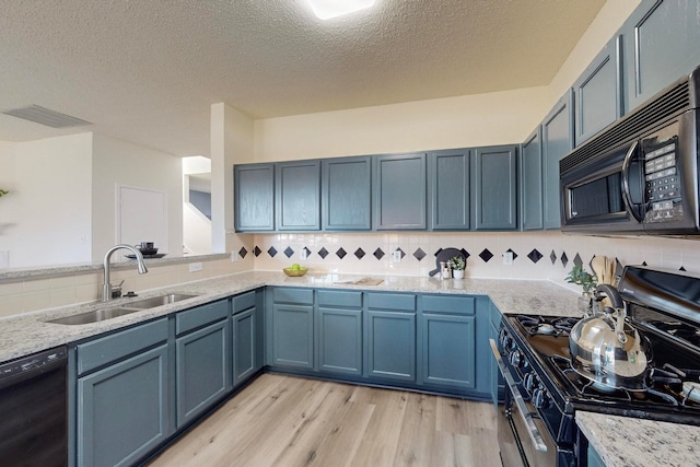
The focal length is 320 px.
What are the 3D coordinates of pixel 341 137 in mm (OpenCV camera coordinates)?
(-89, -1049, 3455)

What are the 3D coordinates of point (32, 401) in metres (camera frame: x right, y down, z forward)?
(-1.27, 0.68, 1.27)

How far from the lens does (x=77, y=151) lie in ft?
14.4

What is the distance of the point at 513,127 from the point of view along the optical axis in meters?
2.99

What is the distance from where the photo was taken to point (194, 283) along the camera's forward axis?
2766 millimetres

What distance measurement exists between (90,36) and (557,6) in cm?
301

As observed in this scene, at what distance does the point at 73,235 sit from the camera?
14.4ft

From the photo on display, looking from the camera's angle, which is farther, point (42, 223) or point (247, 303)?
point (42, 223)

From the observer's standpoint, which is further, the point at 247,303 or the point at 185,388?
the point at 247,303

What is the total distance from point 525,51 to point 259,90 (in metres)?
2.24

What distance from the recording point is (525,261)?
9.62 ft

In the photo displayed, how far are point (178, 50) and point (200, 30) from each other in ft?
1.16

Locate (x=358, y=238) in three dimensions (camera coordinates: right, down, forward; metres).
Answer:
(0.09, 0.06, 3.36)

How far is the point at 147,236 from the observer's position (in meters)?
5.05

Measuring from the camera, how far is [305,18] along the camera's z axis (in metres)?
2.01

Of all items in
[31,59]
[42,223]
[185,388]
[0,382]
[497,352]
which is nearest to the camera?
[0,382]

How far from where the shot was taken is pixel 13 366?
121cm

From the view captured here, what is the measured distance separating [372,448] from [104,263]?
2068 mm

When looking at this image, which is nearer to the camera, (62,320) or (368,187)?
(62,320)

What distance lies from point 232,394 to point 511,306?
2200 mm

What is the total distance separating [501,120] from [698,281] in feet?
7.36

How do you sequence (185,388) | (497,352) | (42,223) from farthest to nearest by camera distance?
(42,223) > (185,388) > (497,352)

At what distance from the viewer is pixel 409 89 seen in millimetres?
2949
